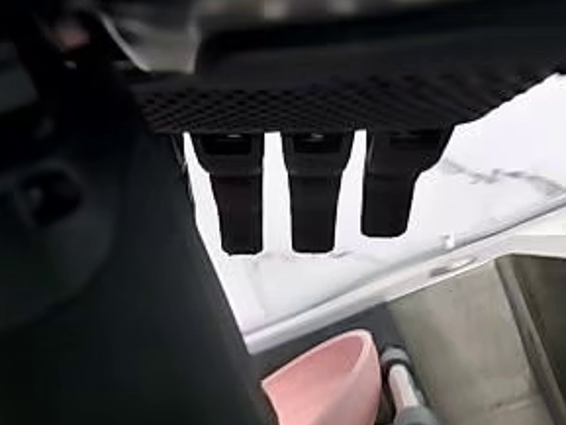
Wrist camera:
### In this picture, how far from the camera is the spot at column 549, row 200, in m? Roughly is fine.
0.45m

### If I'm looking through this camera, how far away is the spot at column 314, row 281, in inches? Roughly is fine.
19in

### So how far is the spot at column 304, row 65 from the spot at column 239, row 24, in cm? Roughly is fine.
1cm

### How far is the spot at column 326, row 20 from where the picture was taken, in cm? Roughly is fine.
6cm

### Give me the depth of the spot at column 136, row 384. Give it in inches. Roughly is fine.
2in

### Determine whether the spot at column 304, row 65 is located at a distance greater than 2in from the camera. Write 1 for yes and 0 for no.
1

